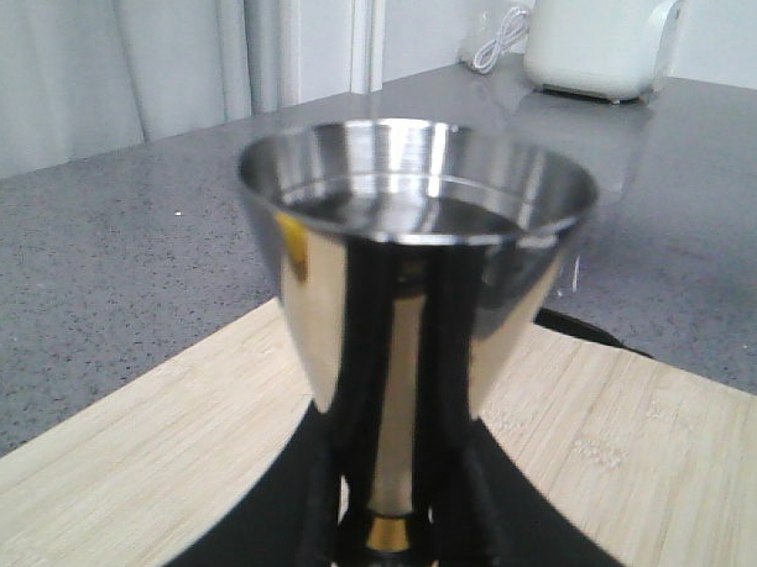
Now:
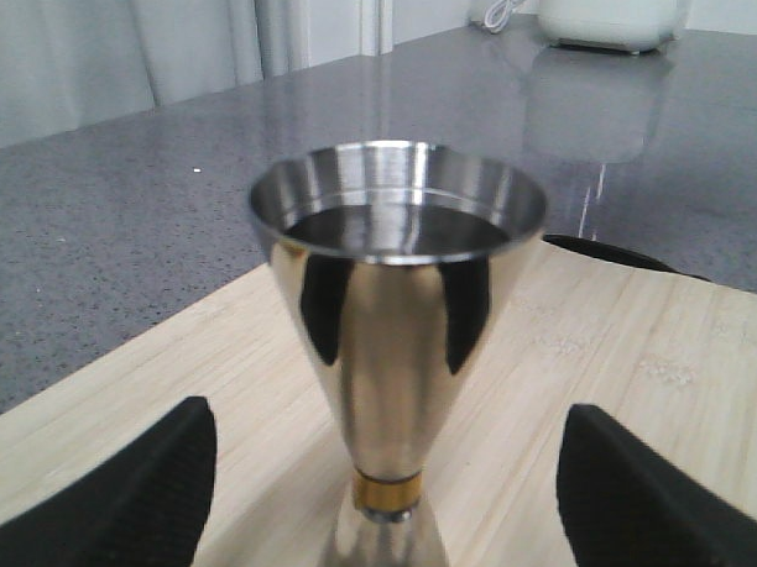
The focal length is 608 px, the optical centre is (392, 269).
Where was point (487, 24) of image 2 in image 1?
[476, 64]
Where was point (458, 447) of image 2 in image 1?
hidden
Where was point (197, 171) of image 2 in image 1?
[178, 214]
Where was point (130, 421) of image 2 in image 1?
[89, 489]
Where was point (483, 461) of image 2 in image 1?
hidden
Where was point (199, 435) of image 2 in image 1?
on the gripper
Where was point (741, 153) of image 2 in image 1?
[704, 216]
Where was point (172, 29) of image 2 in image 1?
[165, 67]
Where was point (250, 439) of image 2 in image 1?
[201, 510]
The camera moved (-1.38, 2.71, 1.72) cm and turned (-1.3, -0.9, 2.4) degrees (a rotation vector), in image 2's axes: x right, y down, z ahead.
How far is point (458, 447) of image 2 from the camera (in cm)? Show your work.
Match in image 1: hidden, so can't triangulate
Depth ≈ 20.5 cm
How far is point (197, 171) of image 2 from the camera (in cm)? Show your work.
Match in image 1: (178, 214)
Lens distortion: small
Without the rotation = (178, 214) rotated by (1.3, 0.9, -2.4) degrees = (186, 209)
Disparity in y = 209 - 171 = 38 px
Pixels from centre = 209 - 269 = -60 px
Depth = (focal length × move down - pixels from centre × move ahead) / disparity = (608 × 2.71 - (-60) × 1.72) / 38 = (1647.68 - (-103.2)) / 38 = 1750.88 / 38 = 46.1 cm
